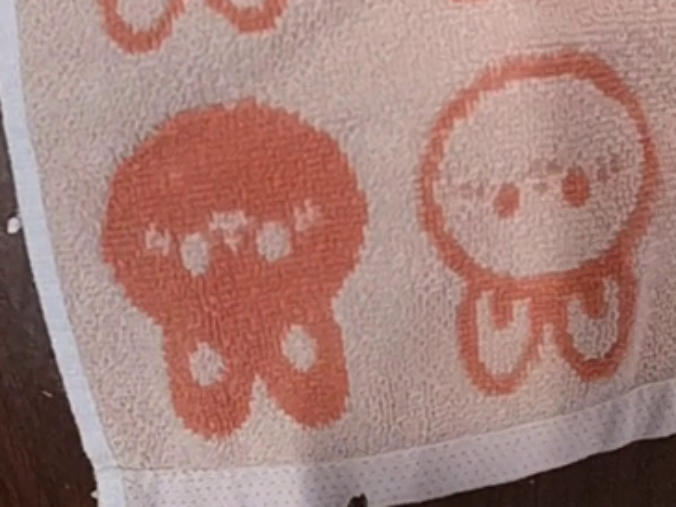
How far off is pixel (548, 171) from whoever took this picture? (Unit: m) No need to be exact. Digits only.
0.12
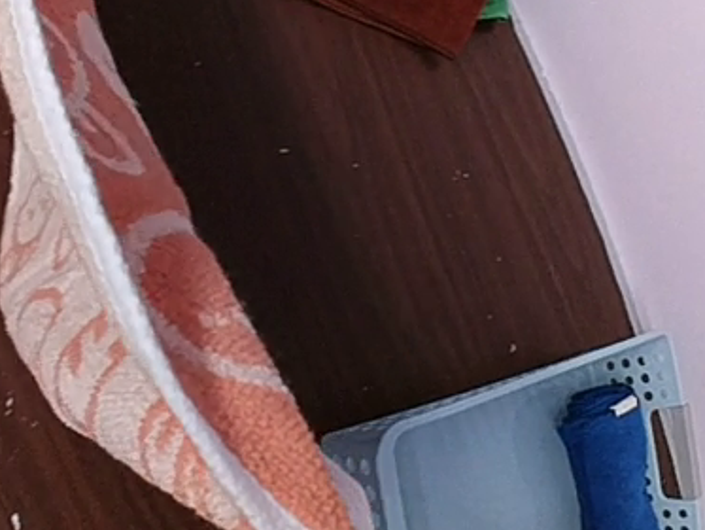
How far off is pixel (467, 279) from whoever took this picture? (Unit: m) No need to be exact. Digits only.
0.46
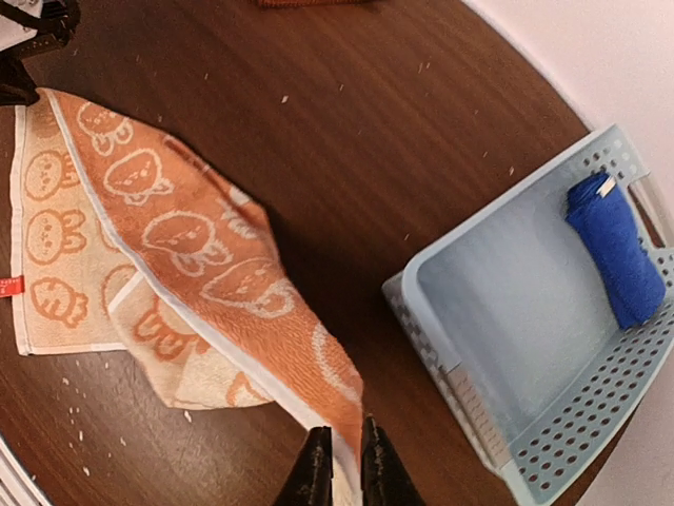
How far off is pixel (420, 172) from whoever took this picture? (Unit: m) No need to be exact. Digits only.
0.30
